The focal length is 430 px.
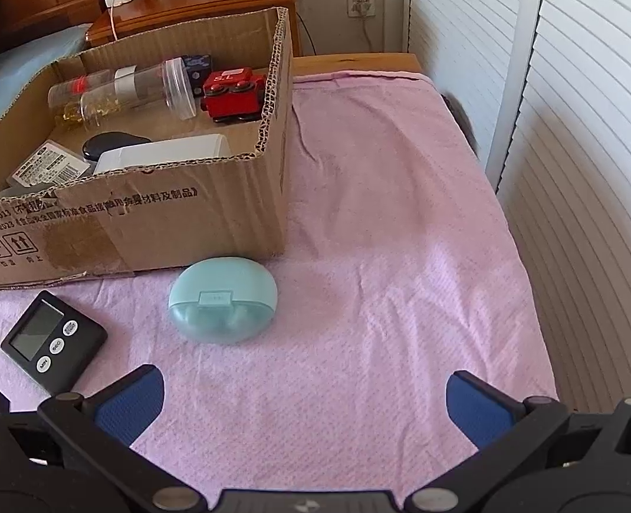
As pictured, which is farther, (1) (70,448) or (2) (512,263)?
(2) (512,263)

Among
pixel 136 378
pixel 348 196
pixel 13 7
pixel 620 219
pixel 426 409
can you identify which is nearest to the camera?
pixel 136 378

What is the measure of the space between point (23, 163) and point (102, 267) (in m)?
0.162

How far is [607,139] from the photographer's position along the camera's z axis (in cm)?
36.7

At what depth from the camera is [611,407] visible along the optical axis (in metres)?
0.386

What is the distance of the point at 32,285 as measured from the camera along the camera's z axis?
0.262 meters

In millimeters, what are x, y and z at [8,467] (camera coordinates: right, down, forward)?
(-50, 34, 53)

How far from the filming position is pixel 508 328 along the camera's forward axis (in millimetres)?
215

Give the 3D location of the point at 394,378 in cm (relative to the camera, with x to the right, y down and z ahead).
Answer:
(3.9, 6.0, 20.9)

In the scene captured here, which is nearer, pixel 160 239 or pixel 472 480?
pixel 472 480

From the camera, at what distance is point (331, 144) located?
333 millimetres

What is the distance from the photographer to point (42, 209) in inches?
8.26

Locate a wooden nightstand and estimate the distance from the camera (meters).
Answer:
[204,5], 0.799 meters

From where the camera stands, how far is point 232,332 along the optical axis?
0.724 feet

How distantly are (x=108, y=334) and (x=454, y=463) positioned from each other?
201mm

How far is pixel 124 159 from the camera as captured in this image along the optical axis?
24.8cm

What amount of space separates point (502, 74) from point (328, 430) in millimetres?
685

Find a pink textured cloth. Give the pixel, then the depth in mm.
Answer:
[381,232], 270 mm

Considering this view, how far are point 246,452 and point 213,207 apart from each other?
122 millimetres
